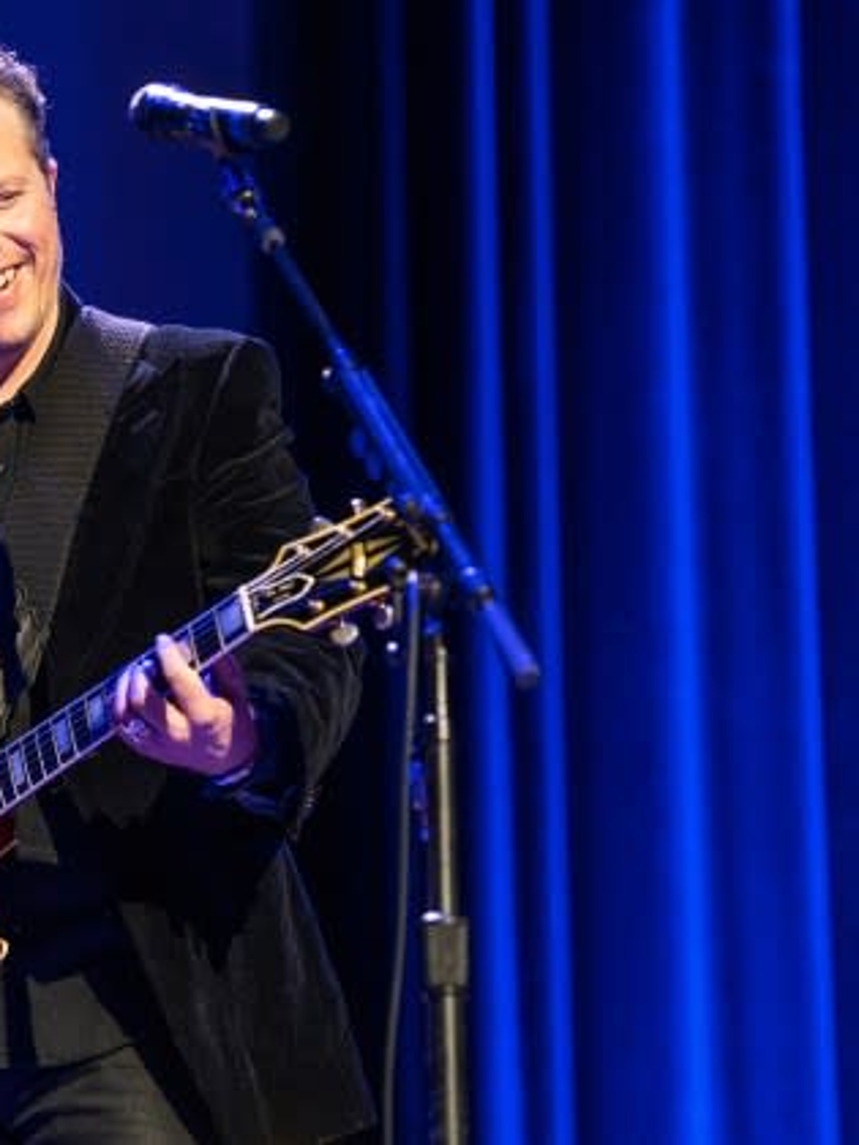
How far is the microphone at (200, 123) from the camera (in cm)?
484.0
